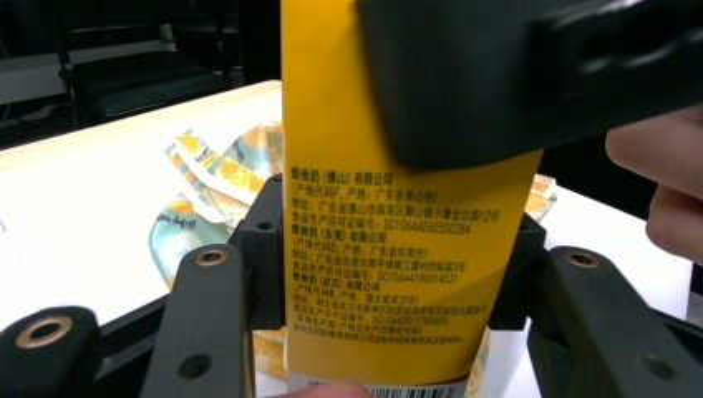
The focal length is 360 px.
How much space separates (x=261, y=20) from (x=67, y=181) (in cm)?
111.8

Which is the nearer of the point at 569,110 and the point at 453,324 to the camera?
the point at 569,110

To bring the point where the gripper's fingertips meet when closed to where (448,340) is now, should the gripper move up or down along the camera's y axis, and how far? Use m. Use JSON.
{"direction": "down", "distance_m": 0.024}

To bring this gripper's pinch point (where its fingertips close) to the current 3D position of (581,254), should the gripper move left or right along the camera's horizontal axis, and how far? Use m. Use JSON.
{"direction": "right", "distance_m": 0.037}

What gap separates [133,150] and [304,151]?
1.288 ft

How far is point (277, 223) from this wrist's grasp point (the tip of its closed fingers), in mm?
43

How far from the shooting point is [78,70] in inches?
41.30

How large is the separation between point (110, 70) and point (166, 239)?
111.4 cm

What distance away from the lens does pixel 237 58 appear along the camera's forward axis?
1353 millimetres

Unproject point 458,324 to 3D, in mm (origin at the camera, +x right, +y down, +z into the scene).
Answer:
(23, 27, 76)

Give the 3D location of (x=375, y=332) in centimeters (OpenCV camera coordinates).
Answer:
(0.6, 2.9, 7.8)

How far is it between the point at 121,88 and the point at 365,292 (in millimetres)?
1186

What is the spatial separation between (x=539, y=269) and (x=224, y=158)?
0.196 meters

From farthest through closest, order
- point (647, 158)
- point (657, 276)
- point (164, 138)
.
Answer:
point (164, 138) > point (657, 276) > point (647, 158)

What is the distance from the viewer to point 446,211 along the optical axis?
0.066m

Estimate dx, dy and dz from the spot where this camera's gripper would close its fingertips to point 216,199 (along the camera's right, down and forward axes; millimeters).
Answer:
(-92, -6, 107)

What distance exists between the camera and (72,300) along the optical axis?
0.750 ft

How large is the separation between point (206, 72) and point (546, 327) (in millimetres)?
1259

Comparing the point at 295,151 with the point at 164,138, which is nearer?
the point at 295,151

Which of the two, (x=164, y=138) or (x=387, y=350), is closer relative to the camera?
(x=387, y=350)

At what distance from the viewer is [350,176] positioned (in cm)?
6.3

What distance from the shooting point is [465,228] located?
2.64 inches

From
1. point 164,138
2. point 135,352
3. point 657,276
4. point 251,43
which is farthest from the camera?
point 251,43

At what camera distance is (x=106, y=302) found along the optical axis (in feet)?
0.755

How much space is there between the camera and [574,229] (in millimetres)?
337

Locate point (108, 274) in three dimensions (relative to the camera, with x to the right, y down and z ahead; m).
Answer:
(-0.169, 0.054, 0.250)

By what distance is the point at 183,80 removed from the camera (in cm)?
109.2
